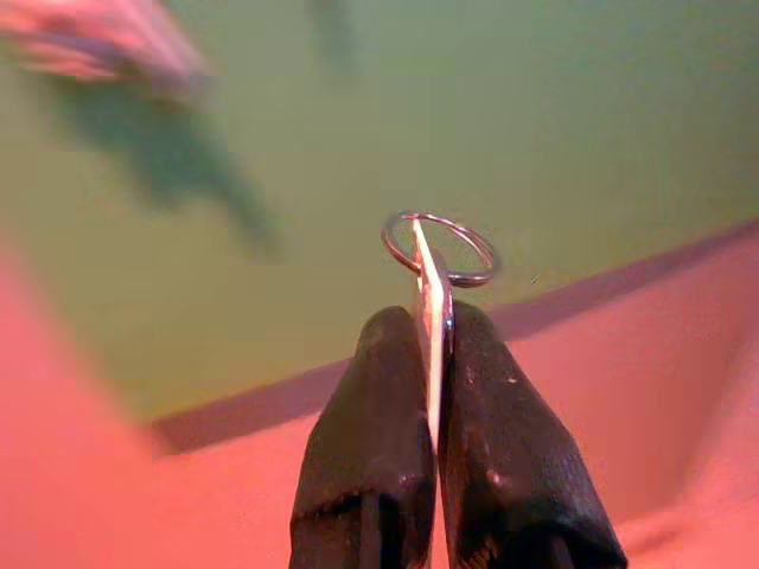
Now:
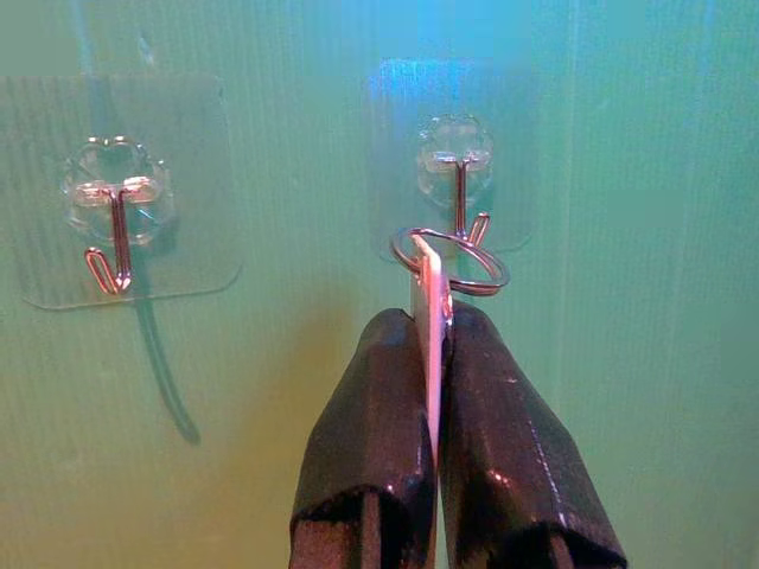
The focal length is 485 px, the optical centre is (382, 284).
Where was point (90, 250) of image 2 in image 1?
out of view
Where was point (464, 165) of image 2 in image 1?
out of view
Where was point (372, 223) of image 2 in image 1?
out of view
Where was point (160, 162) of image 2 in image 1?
out of view
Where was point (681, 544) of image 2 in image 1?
out of view
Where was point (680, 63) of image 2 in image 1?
out of view
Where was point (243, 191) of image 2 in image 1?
out of view
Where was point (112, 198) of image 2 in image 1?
out of view
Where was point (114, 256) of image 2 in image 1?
out of view
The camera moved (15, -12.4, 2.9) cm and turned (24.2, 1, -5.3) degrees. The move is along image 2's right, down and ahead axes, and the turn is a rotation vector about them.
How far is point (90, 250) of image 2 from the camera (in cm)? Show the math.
In image 1: out of view, so can't triangulate
Depth by eye ≈ 12.3 cm
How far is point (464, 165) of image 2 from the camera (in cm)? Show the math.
In image 1: out of view, so can't triangulate
Depth by eye ≈ 14.5 cm
